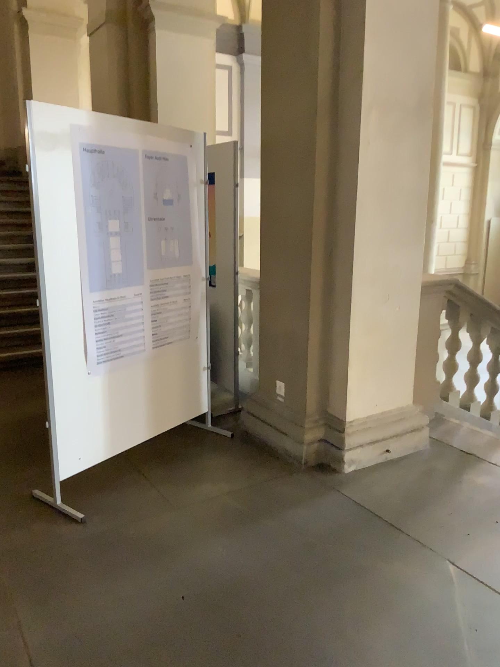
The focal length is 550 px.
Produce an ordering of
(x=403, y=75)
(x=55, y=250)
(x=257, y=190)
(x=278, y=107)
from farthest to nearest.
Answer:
(x=257, y=190)
(x=278, y=107)
(x=403, y=75)
(x=55, y=250)

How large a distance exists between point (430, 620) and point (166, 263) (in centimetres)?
220

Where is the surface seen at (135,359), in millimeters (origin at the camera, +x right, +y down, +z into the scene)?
(-658, 159, 3150)

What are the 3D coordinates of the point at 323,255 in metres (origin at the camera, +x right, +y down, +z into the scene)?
(0.41, -0.43, 3.14)

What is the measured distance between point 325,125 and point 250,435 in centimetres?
198

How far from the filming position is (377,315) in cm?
323

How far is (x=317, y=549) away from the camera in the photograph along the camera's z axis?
2451 mm

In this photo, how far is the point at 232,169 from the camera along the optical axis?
3928mm

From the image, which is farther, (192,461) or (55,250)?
(192,461)

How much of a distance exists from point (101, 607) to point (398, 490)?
1632mm

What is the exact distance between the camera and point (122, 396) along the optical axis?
3100 millimetres

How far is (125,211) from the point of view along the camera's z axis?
2.94 metres

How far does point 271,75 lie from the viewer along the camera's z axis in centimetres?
328

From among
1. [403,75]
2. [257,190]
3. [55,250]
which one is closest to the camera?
[55,250]

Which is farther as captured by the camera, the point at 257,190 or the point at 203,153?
the point at 203,153

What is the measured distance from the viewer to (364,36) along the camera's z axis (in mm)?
2852

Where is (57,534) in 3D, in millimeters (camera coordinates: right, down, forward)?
(-897, 937, 2562)

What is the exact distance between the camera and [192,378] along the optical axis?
11.8 feet

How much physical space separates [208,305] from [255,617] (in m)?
2.51

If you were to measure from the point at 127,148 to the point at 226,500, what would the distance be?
1.90 m

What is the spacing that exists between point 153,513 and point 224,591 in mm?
686

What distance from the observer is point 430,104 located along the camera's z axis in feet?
10.3

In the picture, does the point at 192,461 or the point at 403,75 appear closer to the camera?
the point at 403,75
